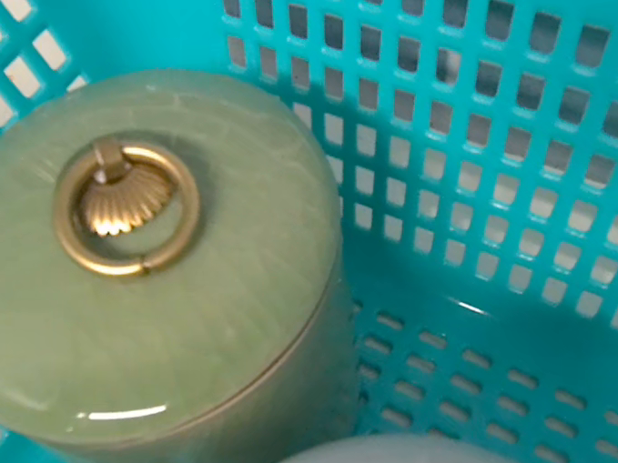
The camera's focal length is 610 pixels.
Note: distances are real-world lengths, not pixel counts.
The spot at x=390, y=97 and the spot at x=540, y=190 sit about 4.8 cm from each other.
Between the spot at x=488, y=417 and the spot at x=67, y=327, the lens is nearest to the spot at x=67, y=327.
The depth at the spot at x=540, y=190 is 17.0 cm.
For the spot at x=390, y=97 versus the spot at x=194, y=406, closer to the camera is the spot at x=194, y=406.
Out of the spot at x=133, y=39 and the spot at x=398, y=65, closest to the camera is the spot at x=398, y=65.
